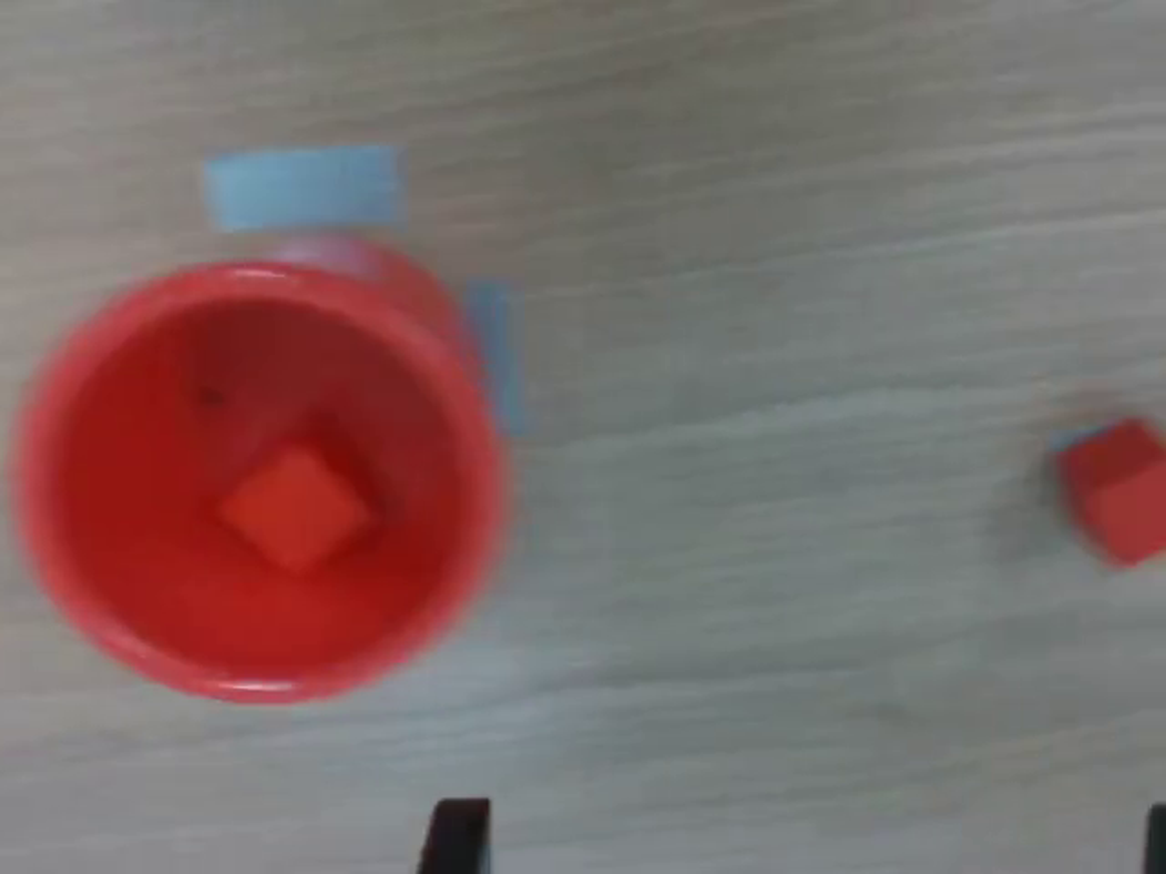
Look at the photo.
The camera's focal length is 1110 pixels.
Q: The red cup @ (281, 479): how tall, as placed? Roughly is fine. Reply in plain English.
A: I'd say 7cm.
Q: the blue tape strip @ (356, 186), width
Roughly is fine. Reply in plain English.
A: Close to 2cm.
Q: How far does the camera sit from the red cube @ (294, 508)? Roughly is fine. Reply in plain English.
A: 26cm or so.
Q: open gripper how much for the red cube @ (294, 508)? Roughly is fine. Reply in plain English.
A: Just about 3cm.
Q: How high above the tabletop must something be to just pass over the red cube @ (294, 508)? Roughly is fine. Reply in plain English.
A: It reaches 3cm.
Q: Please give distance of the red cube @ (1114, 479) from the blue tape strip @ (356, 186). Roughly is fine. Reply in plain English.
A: Somewhere around 20cm.
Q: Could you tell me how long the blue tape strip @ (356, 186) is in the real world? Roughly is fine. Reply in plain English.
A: It measures roughly 5cm.
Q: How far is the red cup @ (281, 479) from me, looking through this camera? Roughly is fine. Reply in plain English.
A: About 26cm.
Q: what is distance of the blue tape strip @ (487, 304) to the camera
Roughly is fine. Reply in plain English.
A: Its depth is about 28cm.
